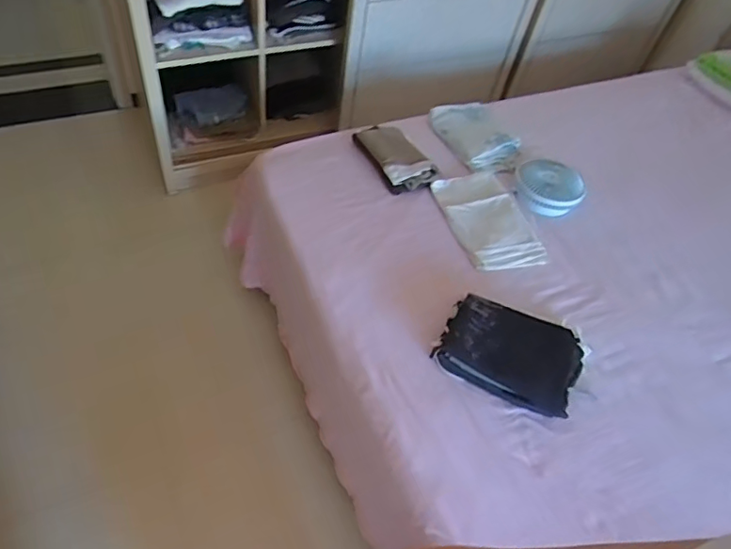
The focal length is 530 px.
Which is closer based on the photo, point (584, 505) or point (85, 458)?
point (584, 505)

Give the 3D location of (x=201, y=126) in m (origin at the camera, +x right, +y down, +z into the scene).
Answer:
(-0.593, -0.535, 1.875)

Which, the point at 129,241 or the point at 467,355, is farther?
the point at 129,241

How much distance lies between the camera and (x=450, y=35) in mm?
1916

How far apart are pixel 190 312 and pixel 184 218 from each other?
0.36 m

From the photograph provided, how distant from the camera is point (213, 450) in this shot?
162.2 cm

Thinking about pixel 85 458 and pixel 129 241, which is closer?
pixel 85 458

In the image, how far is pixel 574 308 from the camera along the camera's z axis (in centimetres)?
122.6

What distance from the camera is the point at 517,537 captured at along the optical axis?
94.4 centimetres

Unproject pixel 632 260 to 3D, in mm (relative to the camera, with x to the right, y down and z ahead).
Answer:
(643, -34, 1346)

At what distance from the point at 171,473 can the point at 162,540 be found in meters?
0.20

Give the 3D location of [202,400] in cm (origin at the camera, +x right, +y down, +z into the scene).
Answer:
(-56.5, 43.7, 179.5)

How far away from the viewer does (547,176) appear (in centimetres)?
150.1

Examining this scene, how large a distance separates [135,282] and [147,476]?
0.72 m

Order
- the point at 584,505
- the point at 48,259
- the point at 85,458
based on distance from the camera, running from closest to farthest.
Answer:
the point at 584,505, the point at 85,458, the point at 48,259

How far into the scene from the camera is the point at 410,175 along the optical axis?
1381 mm

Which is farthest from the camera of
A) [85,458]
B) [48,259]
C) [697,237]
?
[48,259]

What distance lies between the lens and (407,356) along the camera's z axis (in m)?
1.11

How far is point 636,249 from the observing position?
1.35 meters

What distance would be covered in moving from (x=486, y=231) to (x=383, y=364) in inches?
17.98

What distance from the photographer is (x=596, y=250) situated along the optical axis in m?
1.40

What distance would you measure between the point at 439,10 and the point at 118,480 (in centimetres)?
183.7

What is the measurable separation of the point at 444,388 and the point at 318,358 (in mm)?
307
